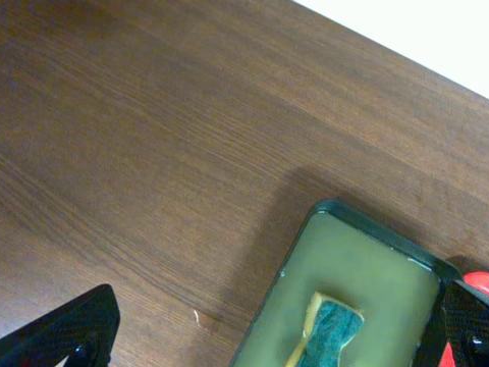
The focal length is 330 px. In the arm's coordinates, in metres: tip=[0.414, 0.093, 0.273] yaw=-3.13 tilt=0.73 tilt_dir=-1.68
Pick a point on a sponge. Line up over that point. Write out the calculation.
Sponge: pixel (333, 321)
Where the gripper would land: (253, 280)
Offset right in the image ~ 0.082 m
Offset up in the image ~ -0.039 m
Image right, in the arm's axes = (cos(yaw), sin(yaw)) = (cos(-3.13), sin(-3.13)) = (-1.000, -0.012)
Image up, in the arm's axes = (-sin(yaw), cos(yaw)) = (0.012, -1.000)
Move = offset right * image right + offset up * image up = 0.082 * (-1.000, -0.012) + (-0.039) * (0.012, -1.000) = (-0.082, 0.038) m
Target = tip + move = (0.414, 0.093) + (-0.082, 0.038) = (0.332, 0.131) m
Distance to move = sqrt((-0.082)**2 + 0.038**2) = 0.090 m
Lined up already (within 0.02 m)? 0.090 >= 0.02, so no
